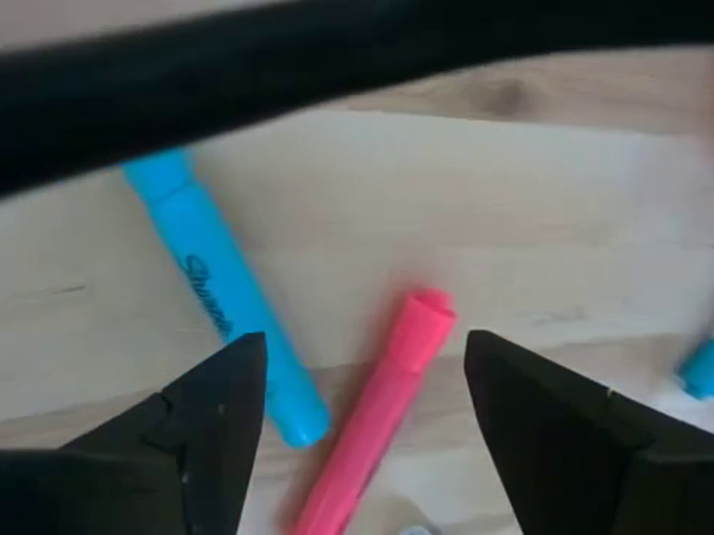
<question>How much distance separates the camera from the blue marker seen at (x=220, y=303) in centimeters? A rough figure will do. Reply in plain English.</question>
<answer>14 cm, roughly.</answer>
<question>Straight-line distance, the pink marker seen at (x=387, y=401) to the blue marker seen at (x=220, y=303) in centimeters? A rough figure will do. Reply in plain English.</question>
<answer>The distance is about 7 cm.</answer>
<question>Seen from the camera, which is farther off, pixel (x=359, y=508) or the pink marker seen at (x=387, y=401)? Reply in plain English.</question>
<answer>Pixel (x=359, y=508) is further away.</answer>
<question>For this photo, is pixel (x=386, y=40) or pixel (x=433, y=385) closer to the camera? Reply in plain English.</question>
<answer>Pixel (x=386, y=40) is closer to the camera.</answer>
<question>Along the viewing direction, how far away is pixel (x=107, y=67) in centimeters? A rough figure will do. Reply in plain English.</question>
<answer>The depth is 12 cm.</answer>
<question>depth of pixel (x=261, y=251)
Use centimeters. A rough figure will do. Reply in plain English.</question>
<answer>15 cm, roughly.</answer>
